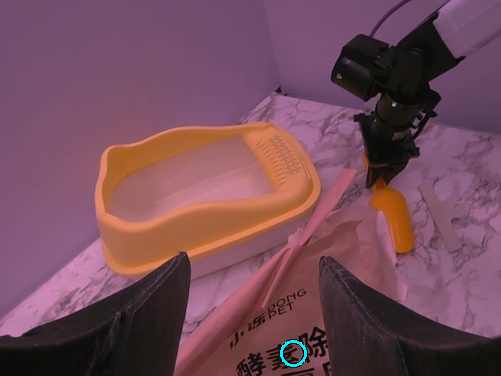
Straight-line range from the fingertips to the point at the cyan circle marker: 14.6 cm.
